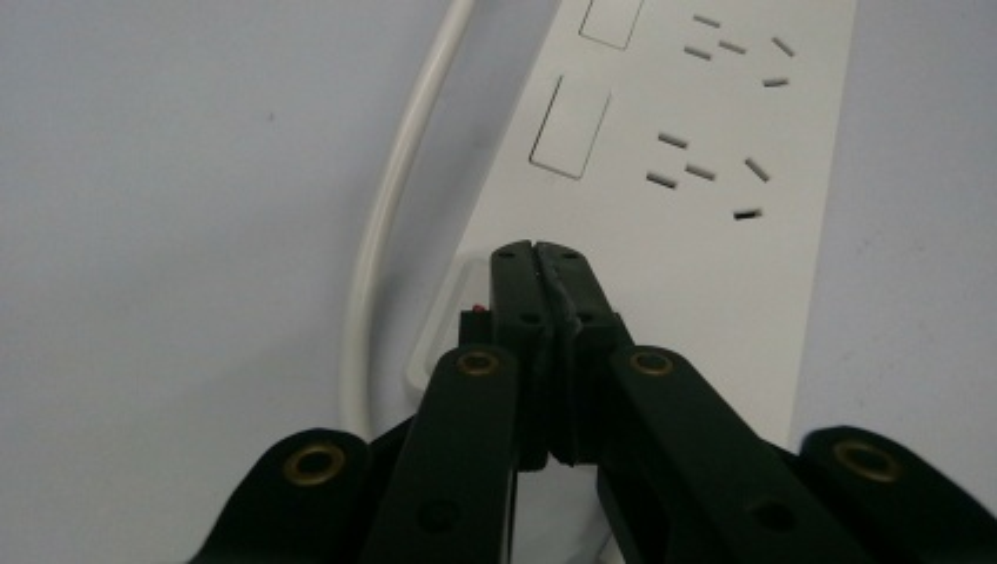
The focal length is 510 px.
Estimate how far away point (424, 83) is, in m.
0.130
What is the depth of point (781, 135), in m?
0.136
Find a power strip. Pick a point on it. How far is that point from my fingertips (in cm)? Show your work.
Where the fingertips would meet: at (544, 291), depth ≈ 11.2 cm
Power strip: at (661, 165), depth ≈ 13.0 cm
Forward = object depth - fingertip depth = 13.0 - 11.2 = 1.8 cm
Right of the fingertips ≈ 3.2 cm
Down from the fingertips ≈ -3.2 cm
Total distance = sqrt(forward^2 + right^2 + down^2) = sqrt(1.8^2 + 3.2^2 + (-3.2)^2) = 4.9 cm
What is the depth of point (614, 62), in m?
0.140
